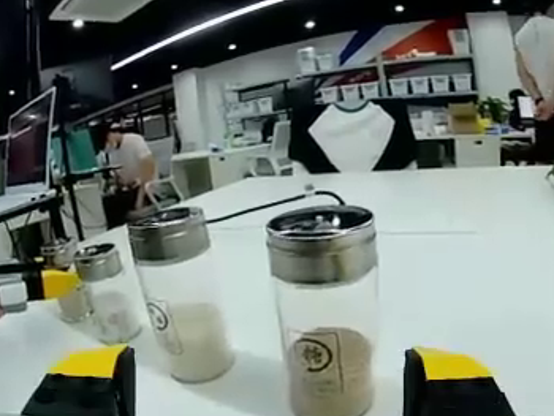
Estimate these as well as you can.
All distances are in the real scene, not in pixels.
<question>what is distance between the spot at pixel <398, 16> and the spot at pixel <368, 52>
Tell me briefly.</question>
<answer>My estimate is 0.80 m.</answer>
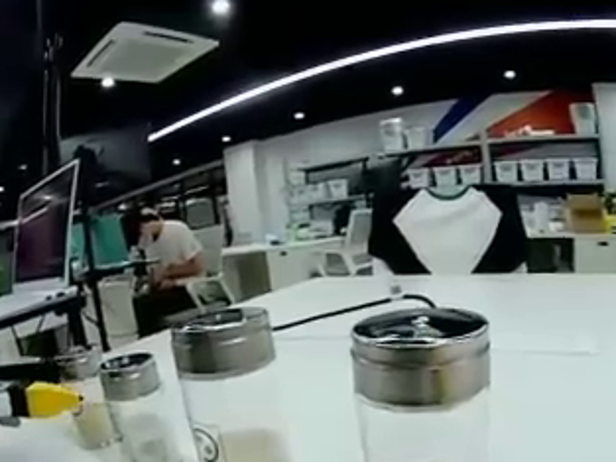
<question>what is distance between the spot at pixel <250, 280> and the spot at pixel <461, 439>
Tell me briefly.</question>
<answer>My estimate is 3.88 m.</answer>
